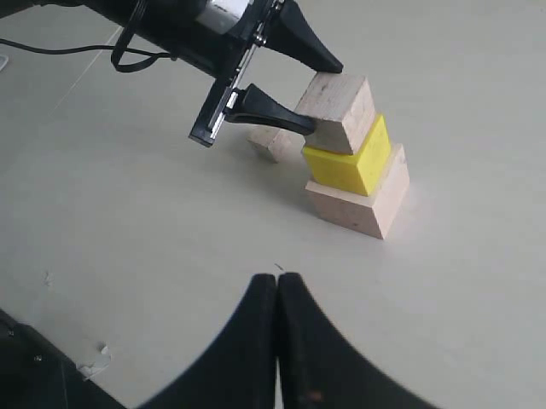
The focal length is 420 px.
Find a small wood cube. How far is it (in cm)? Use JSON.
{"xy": [370, 215], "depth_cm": 43.9}
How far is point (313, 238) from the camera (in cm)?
51.4
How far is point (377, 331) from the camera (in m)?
0.433
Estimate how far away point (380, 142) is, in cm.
41.5
